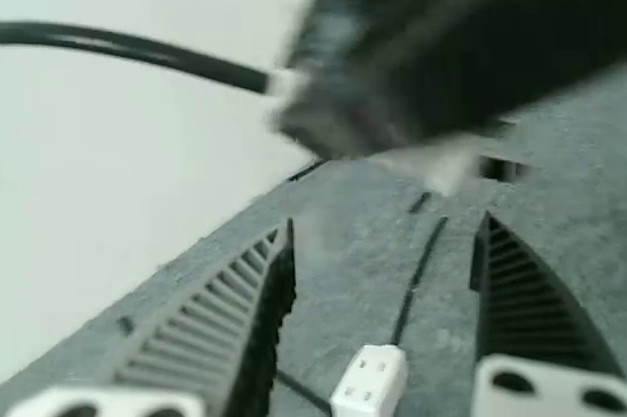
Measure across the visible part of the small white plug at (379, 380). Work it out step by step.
Physical span ≈ 4.0 cm
Opposite edges: (339, 380), (406, 380)
Apparent span = 406 − 339 = 67 px
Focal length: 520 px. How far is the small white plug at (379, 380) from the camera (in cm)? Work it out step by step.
Depth = focal length × physical span / apparent span = 520 × 4.0 / 67 = 31.0 cm
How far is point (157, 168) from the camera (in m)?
0.473
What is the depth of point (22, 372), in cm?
44.2
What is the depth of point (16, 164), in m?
0.406
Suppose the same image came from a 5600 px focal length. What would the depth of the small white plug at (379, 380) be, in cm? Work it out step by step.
Depth = focal length × physical span / apparent span = 5600 × 4.0 / 67 = 334.3 cm
